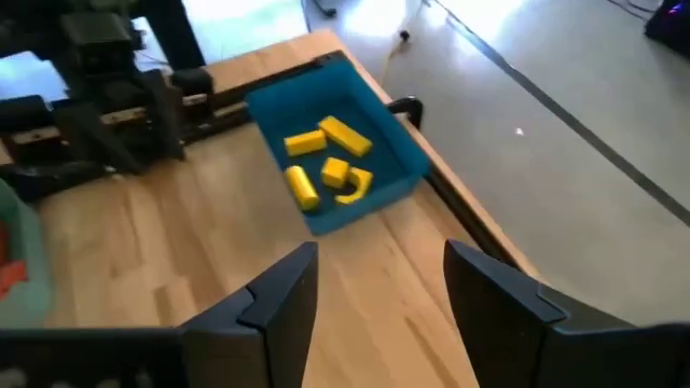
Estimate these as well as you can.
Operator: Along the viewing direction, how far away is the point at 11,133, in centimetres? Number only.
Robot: 29.3
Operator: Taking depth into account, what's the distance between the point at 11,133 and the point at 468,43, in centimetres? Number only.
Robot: 231.7
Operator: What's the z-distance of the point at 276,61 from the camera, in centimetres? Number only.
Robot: 69.2
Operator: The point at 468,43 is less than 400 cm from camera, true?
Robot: Yes.
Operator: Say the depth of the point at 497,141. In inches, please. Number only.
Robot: 68.1
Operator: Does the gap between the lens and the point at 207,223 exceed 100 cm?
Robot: No.
